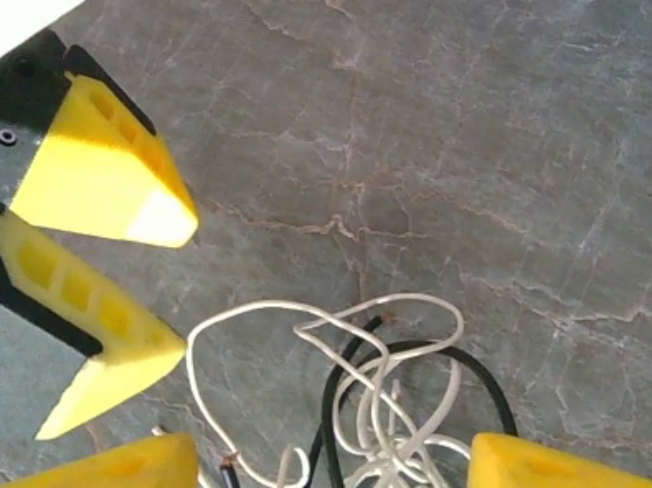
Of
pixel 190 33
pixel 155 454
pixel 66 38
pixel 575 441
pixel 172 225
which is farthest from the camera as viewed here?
pixel 66 38

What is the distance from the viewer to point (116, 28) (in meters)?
0.32

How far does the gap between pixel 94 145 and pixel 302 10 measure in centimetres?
11.9

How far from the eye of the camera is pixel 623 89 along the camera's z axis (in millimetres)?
207

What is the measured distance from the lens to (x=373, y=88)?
248 millimetres

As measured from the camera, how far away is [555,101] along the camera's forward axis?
21.6 cm

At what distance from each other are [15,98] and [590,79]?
182mm

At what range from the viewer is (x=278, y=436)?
227mm

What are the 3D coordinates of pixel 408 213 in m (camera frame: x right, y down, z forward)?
(0.029, -0.011, 0.228)

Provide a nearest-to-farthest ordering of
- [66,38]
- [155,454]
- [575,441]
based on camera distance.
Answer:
1. [155,454]
2. [575,441]
3. [66,38]

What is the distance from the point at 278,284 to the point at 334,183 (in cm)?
4.3

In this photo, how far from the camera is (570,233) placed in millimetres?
203

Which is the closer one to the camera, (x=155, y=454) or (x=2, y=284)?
(x=155, y=454)

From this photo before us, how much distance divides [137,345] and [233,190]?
115 millimetres

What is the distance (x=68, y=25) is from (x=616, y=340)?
1.004 feet

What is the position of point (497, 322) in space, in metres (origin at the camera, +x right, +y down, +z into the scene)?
(0.055, 0.025, 0.205)

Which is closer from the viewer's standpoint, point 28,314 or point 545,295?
point 28,314

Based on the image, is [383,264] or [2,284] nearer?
[2,284]

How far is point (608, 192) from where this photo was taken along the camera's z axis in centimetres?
20.1

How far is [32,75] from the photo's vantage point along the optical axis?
0.611 feet

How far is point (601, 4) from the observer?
8.57 inches

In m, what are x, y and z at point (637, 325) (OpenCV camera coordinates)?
(0.091, 0.024, 0.188)

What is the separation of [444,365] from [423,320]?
16mm
